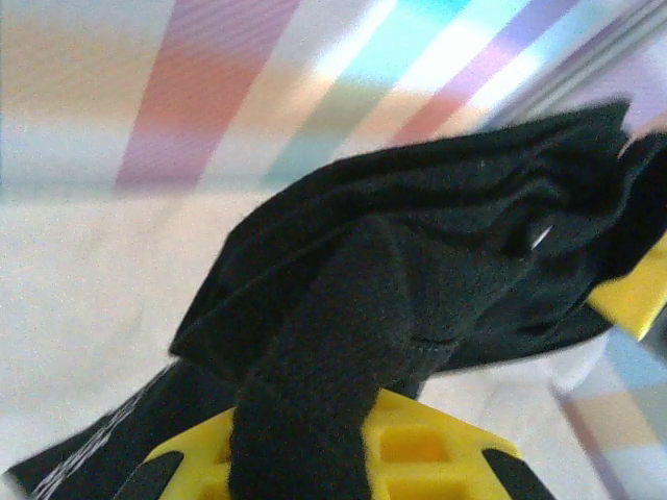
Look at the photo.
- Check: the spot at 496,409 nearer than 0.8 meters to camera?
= Yes
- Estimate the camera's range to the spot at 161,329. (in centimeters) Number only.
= 35.3
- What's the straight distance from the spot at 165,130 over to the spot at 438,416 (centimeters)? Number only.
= 35.6
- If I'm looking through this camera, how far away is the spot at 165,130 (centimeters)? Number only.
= 35.9
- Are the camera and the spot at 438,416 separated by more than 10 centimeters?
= No
